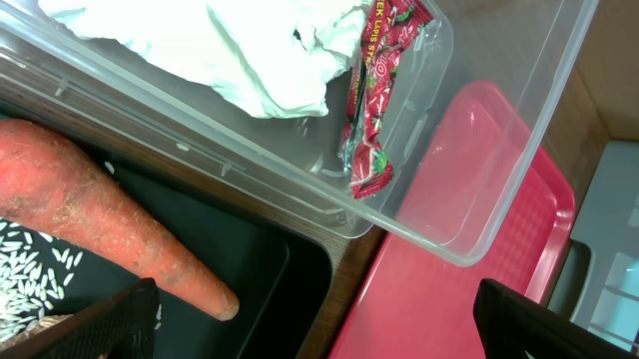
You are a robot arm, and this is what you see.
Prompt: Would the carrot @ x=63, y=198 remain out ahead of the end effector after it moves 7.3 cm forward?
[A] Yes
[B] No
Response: [B] No

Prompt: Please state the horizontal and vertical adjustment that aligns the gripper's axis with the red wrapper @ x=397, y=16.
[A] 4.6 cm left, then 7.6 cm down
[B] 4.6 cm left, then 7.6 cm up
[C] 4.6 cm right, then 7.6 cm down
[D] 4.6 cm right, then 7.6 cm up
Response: [D] 4.6 cm right, then 7.6 cm up

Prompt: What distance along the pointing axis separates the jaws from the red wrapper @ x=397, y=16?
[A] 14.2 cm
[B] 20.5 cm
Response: [A] 14.2 cm

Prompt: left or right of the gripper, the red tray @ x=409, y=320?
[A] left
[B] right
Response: [B] right

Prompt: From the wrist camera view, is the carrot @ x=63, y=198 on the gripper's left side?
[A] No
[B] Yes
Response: [B] Yes

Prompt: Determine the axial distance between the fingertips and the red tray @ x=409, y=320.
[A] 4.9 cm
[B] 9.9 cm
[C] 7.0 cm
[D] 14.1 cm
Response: [D] 14.1 cm

